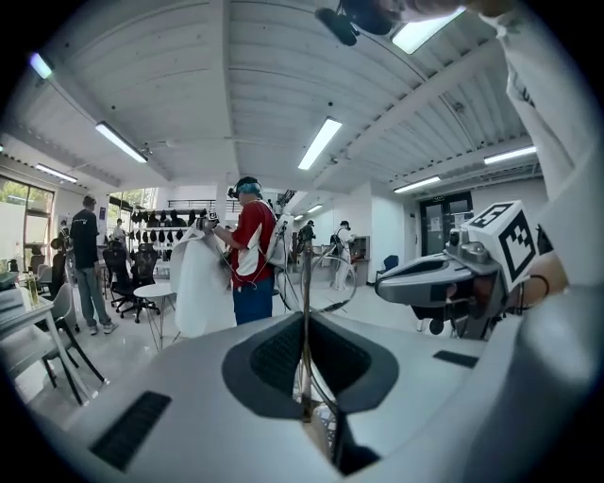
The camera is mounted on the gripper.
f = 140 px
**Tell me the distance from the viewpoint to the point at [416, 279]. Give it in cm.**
12.2

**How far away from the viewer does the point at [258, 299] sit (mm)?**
931

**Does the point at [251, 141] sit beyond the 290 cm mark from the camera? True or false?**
false

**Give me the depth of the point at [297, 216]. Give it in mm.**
4716

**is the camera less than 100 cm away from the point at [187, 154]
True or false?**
false

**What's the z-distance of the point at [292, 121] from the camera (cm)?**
163.1

